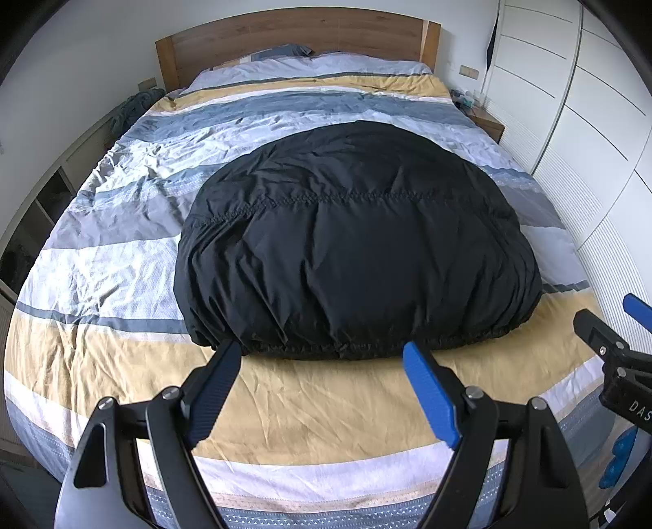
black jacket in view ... True
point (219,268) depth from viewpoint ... 25.9 cm
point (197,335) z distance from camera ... 26.2 cm
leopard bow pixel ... Not in frame
